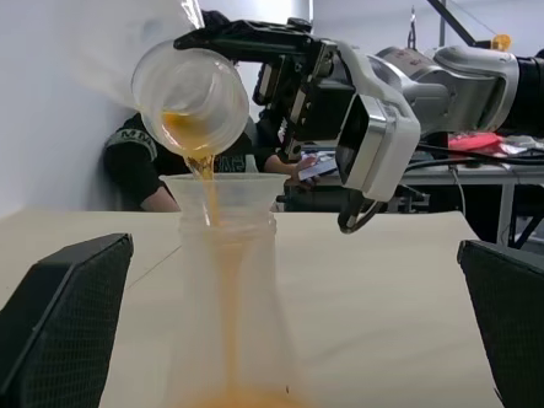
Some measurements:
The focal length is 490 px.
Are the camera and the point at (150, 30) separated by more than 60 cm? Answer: Nope.
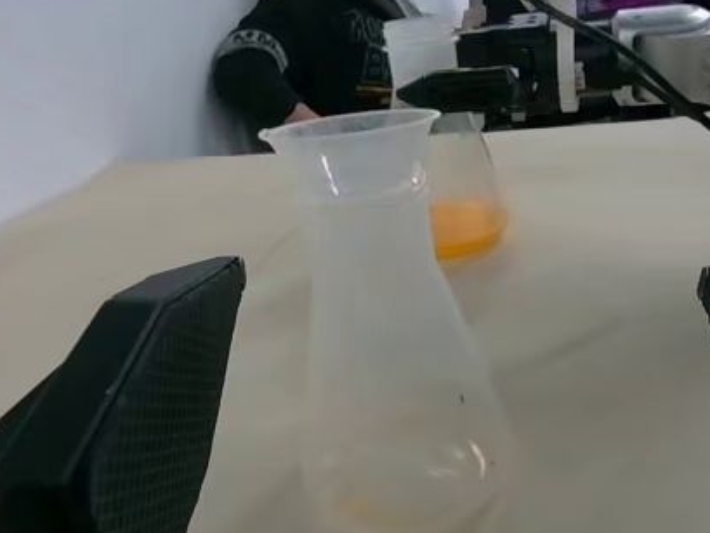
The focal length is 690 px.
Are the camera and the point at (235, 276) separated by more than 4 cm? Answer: Yep.
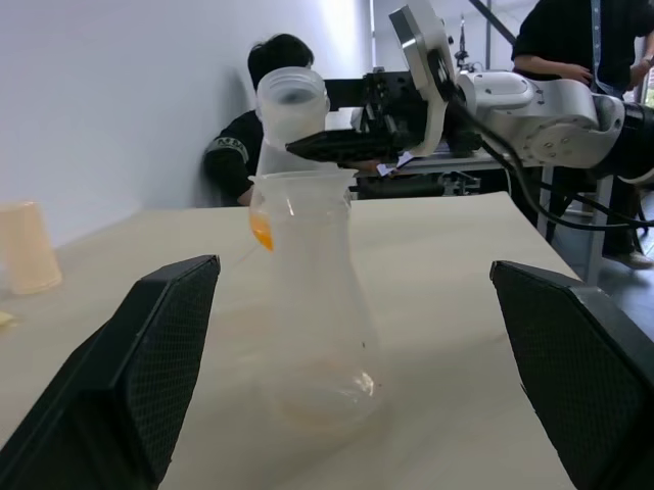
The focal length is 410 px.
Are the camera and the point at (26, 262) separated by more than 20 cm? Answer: Yep.
